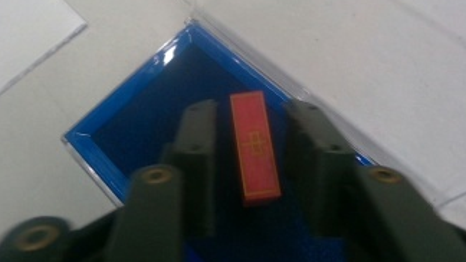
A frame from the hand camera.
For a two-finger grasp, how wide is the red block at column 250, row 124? About 1.0 centimetres
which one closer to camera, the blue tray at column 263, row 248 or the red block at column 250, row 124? The red block
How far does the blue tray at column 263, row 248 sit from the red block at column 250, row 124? About 5.4 centimetres
